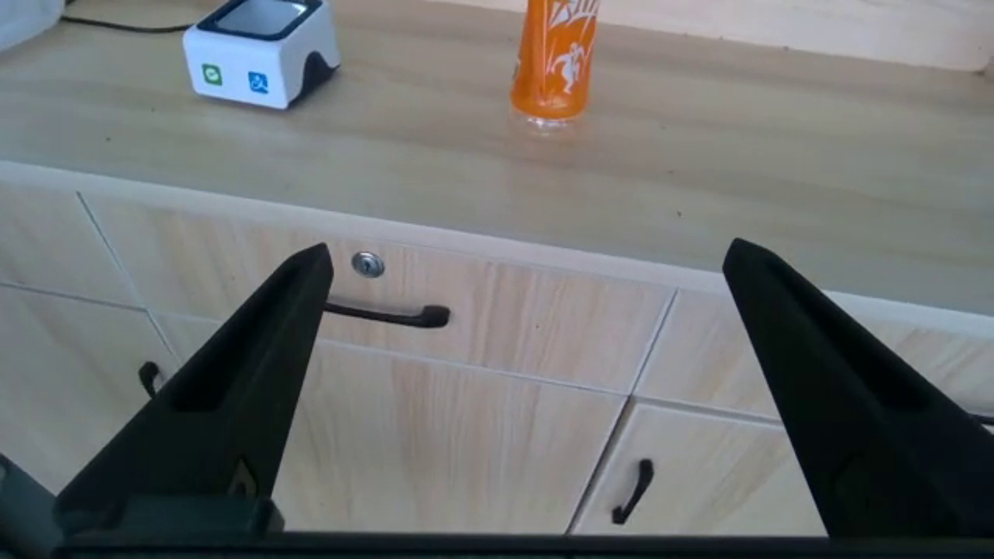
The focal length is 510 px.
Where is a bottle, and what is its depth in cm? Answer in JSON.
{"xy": [550, 87], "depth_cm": 41.4}
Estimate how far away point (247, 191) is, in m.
0.35
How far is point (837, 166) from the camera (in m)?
0.43
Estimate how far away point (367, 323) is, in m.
0.41
